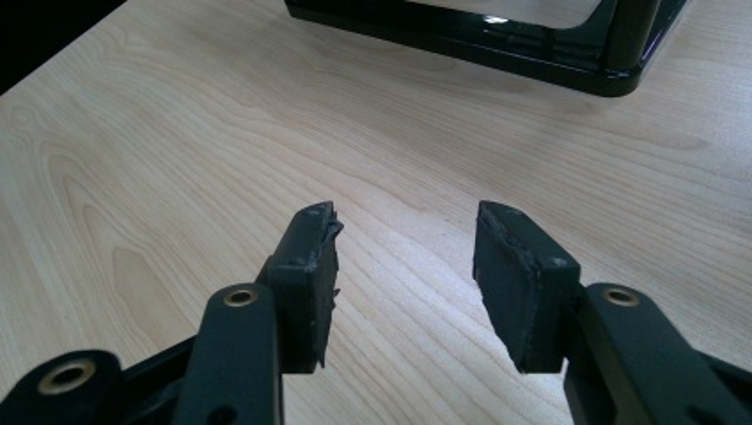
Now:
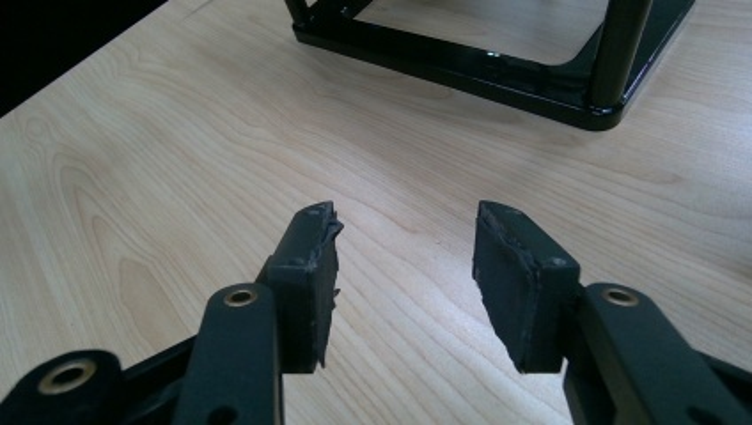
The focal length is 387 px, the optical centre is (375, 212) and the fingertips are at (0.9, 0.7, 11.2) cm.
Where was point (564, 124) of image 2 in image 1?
[577, 91]
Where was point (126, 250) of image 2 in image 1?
[119, 238]
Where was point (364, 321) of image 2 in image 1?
[372, 304]
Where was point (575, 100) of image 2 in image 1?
[589, 64]
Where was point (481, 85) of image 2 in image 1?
[488, 54]
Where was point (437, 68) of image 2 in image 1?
[440, 37]
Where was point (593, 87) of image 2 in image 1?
[608, 50]
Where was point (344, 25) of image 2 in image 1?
out of view
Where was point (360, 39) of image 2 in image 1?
[357, 11]
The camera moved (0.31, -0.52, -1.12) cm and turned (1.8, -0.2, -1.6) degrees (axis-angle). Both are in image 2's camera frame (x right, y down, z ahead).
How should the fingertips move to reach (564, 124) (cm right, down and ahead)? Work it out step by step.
In image 1: (577, 91)
Lens distortion: small
Corrected for the turn = (577, 91) rotated by (-1.8, 0.2, 1.6) degrees = (580, 110)
Parallax in x = 580 - 564 = 16 px
Pixels from centre = 580 - 375 = 205 px
Depth = (focal length * move right - pixels from centre * move ahead) / parallax = (387 * 0.31 - 205 * (-1.12)) / 16 = (119.97 - (-229.6)) / 16 = 349.57 / 16 = 21.8 cm
Right of the camera = (x - centre x) * depth / focal length = (564 - 375) * 21.8 / 387 = 10.6 cm
Down from the camera = (y - centre y) * depth / focal length = (124 - 212) * 21.8 / 387 = -5.0 cm
Offset = (right, down, depth) - fingertips = (10.6, -5.0, 21.8) - (0.9, 0.7, 11.2) = (9.7, -5.7, 10.6) cm
Would the fingertips close on that exact spot? no
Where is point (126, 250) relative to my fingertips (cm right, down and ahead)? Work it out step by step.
In image 1: (119, 238)
Lens distortion: small
Corrected for the turn = (119, 238) rotated by (-1.8, 0.2, 1.6) degrees = (120, 243)
Parallax in y = 243 - 250 = -7 px, too small to triangulate
Estimated depth: about 25.7 cm
Right of the camera = (x - centre x) * depth / focal length = (126 - 375) * 25.7 / 387 = -16.5 cm
Down from the camera = (y - centre y) * depth / focal length = (250 - 212) * 25.7 / 387 = 2.5 cm
Offset = (right, down, depth) - fingertips = (-16.5, 2.5, 25.7) - (0.9, 0.7, 11.2) = (-17.4, 1.8, 14.5) cm
Would the fingertips close on that exact spot? no
